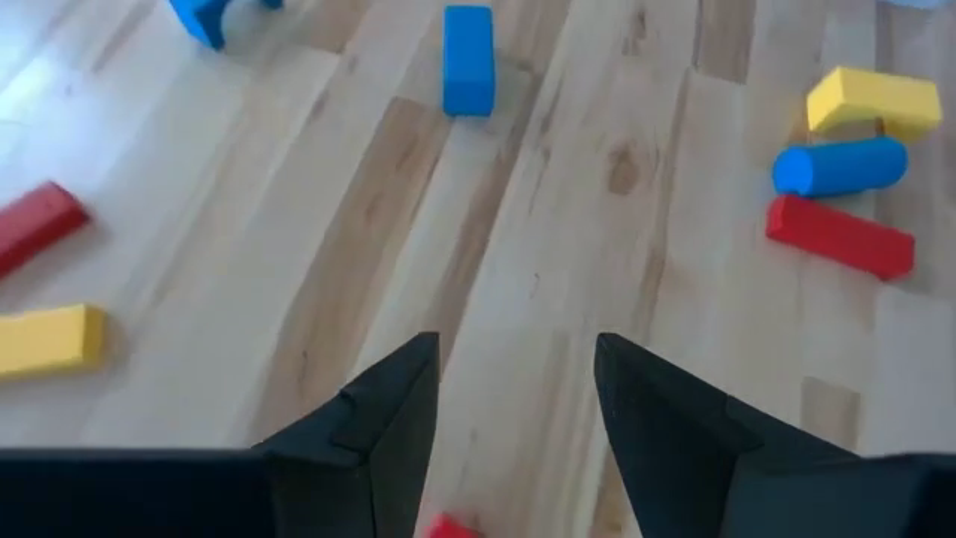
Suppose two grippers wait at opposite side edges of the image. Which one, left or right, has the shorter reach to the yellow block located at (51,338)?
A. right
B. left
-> B
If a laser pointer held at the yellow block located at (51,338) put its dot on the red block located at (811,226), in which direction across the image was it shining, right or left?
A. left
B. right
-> B
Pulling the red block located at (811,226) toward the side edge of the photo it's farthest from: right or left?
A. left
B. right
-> A
